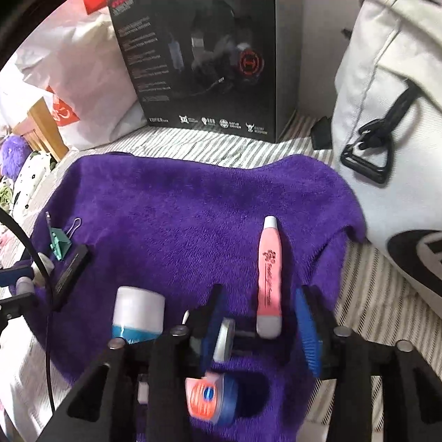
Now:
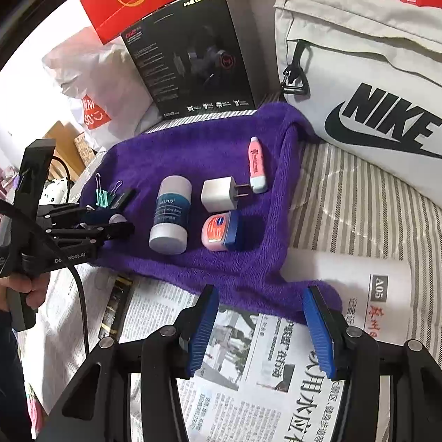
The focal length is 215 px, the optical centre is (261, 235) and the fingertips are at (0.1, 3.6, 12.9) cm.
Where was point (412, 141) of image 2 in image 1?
out of view
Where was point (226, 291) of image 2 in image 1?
out of view
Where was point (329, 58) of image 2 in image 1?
out of view
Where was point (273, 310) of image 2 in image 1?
out of view
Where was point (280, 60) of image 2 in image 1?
[349, 95]
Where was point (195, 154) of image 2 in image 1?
[176, 215]
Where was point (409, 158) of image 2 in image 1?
out of view
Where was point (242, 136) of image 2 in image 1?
[251, 205]
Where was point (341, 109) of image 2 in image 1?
[428, 237]
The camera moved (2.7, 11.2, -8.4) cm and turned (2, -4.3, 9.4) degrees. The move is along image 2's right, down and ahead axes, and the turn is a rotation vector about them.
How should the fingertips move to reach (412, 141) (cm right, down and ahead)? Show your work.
In image 1: out of view, so can't triangulate
Depth by eye ≈ 14.0 cm
Right of the camera ≈ 13.3 cm
Down from the camera ≈ -8.3 cm
From the fingertips = (right, down, depth) - fingertips = (13.3, -8.3, 14.0) - (0.1, 3.6, 12.9) = (13.2, -11.9, 1.1) cm
Between the fingers? no
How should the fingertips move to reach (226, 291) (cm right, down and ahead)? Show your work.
In image 1: out of view, so can't triangulate
Depth by eye ≈ 14.1 cm
Right of the camera ≈ -2.4 cm
Down from the camera ≈ 3.8 cm
From the fingertips = (right, down, depth) - fingertips = (-2.4, 3.8, 14.1) - (0.1, 3.6, 12.9) = (-2.5, 0.2, 1.2) cm
Between the fingers? maybe
